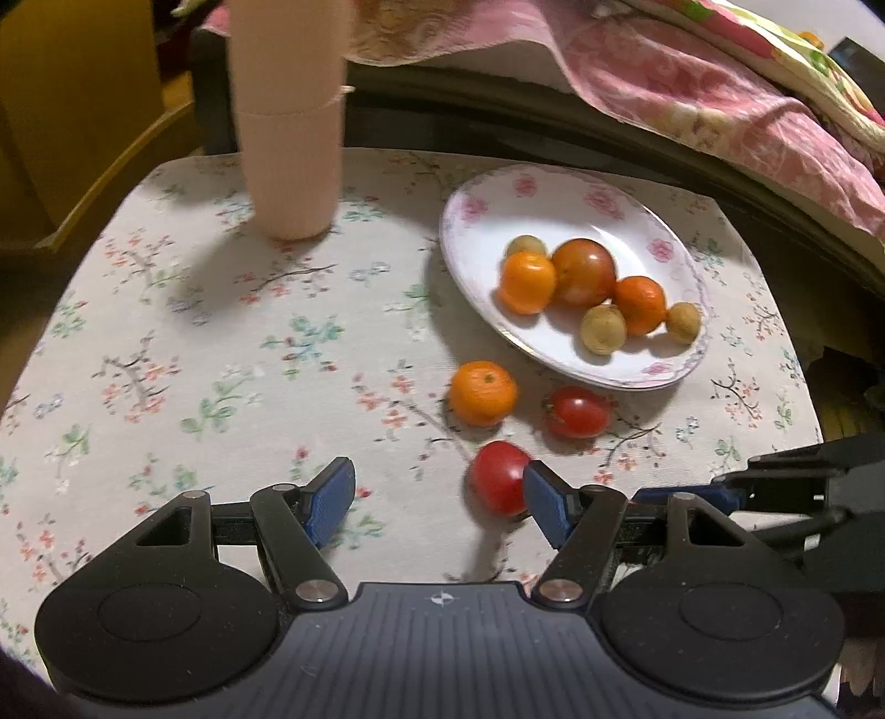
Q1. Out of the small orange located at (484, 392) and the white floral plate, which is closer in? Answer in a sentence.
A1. The closer one is the small orange.

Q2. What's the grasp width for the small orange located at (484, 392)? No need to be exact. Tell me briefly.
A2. Around 32 mm across.

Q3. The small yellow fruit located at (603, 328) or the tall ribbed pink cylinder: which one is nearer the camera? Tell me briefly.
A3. Going with the tall ribbed pink cylinder.

